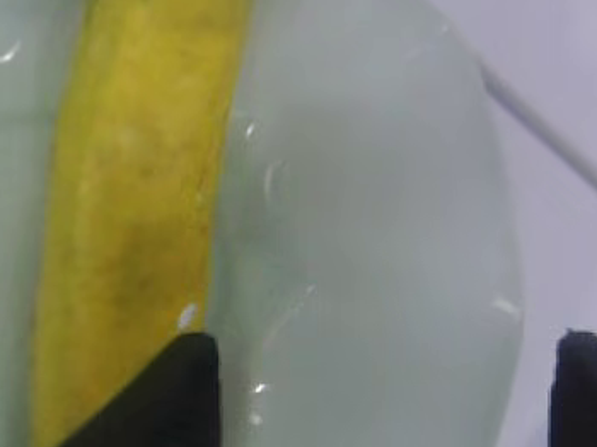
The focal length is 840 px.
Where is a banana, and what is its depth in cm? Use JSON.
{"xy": [139, 140], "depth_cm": 18.7}
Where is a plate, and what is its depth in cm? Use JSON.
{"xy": [365, 319], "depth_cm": 23.6}
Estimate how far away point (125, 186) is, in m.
0.188
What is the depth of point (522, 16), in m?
0.286
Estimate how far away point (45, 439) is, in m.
0.192
